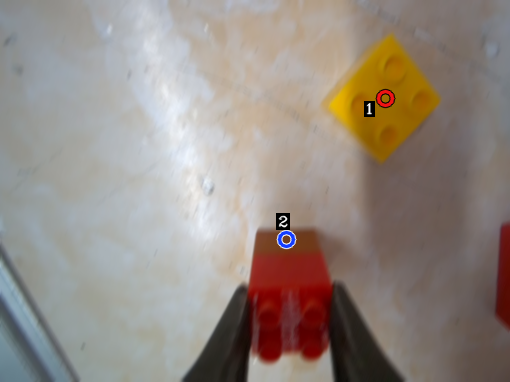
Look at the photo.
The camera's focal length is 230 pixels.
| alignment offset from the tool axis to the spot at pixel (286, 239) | 1 millimetre left and 11 millimetres up. |
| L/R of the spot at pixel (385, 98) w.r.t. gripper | Right. |
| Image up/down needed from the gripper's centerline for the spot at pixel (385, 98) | Up. |
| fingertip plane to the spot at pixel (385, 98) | 29 millimetres. |
